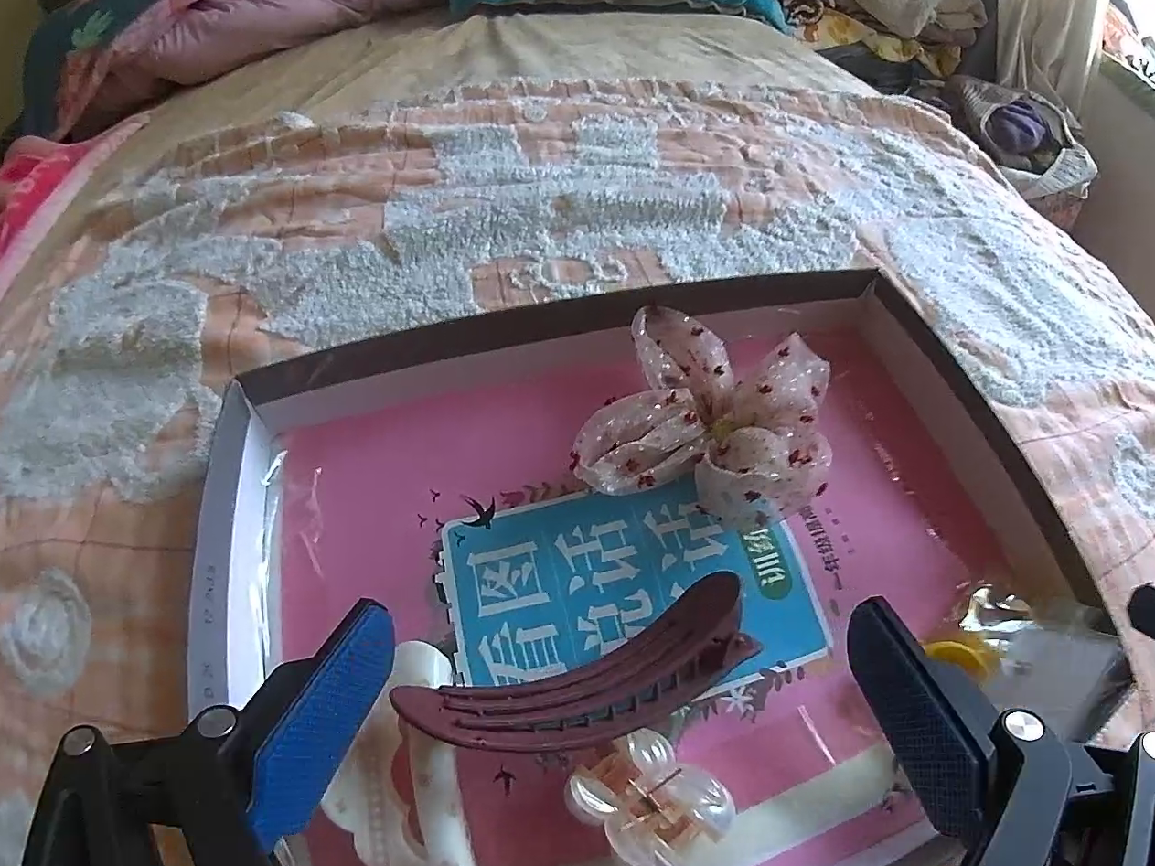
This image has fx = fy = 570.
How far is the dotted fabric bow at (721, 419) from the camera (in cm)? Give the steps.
True span ≈ 7.1 cm
Endpoints: (630, 395), (830, 448)
Span in the image = √((830 − 630)² + (448 − 395)²) = 207 px
Distance from the camera = focal length × true span ÷ span in the image = 570 × 7.1 ÷ 207 = 19.6 cm
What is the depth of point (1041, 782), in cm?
5.0
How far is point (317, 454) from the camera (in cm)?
21.1
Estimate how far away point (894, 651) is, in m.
0.087
